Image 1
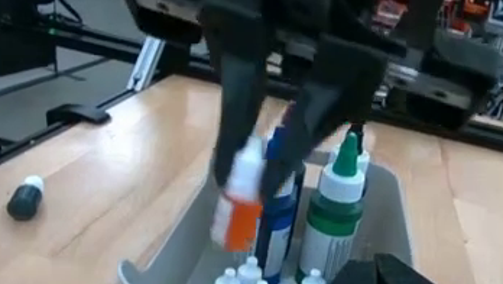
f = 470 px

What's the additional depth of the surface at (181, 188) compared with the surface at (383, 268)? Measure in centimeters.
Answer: 34.9 cm
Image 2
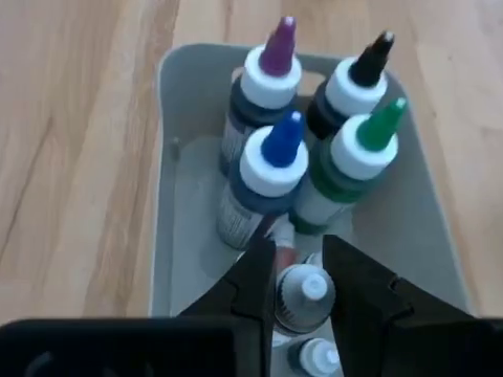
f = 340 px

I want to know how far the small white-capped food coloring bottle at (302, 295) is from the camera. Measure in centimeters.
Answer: 8.3 cm
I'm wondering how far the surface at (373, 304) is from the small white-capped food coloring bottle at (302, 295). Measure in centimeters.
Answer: 2.2 cm
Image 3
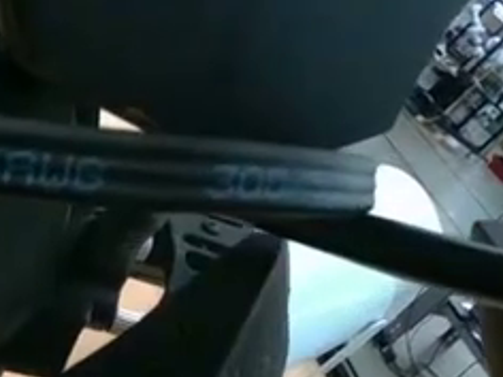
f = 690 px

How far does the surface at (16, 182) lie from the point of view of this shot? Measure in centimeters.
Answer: 7.4 cm
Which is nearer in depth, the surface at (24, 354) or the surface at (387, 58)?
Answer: the surface at (387, 58)
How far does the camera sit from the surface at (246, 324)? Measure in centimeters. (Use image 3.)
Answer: 7.3 cm
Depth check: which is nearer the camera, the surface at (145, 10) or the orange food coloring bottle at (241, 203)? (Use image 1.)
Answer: the orange food coloring bottle at (241, 203)
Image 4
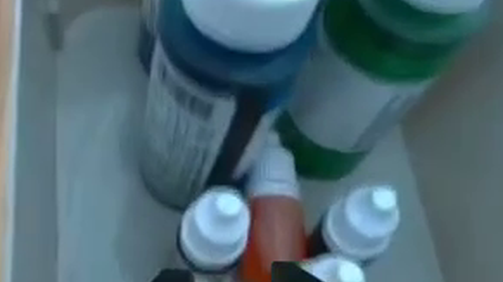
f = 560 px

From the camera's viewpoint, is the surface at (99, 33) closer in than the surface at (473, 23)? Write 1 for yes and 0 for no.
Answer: 0
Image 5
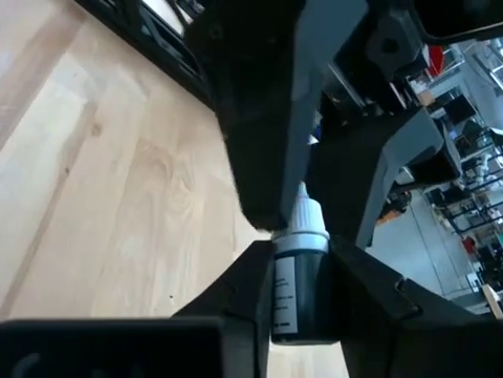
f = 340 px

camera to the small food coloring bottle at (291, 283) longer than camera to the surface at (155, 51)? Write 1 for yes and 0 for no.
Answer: 0
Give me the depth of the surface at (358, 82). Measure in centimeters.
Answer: 14.3 cm
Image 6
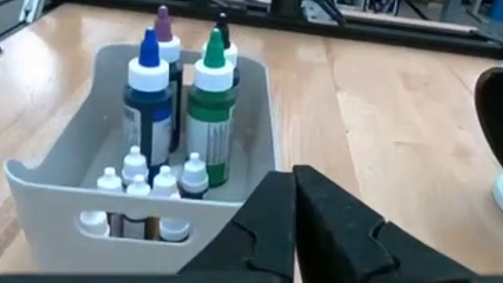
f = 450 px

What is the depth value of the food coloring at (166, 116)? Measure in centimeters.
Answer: 31.0 cm
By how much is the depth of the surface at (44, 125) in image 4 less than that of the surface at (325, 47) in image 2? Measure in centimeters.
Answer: 15.5 cm
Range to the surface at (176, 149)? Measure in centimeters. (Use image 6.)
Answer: 37.0 cm
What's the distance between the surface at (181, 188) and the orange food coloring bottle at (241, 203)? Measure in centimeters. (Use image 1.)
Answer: 25.2 cm
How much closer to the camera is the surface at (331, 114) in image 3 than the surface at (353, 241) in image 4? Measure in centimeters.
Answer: 6.3 cm
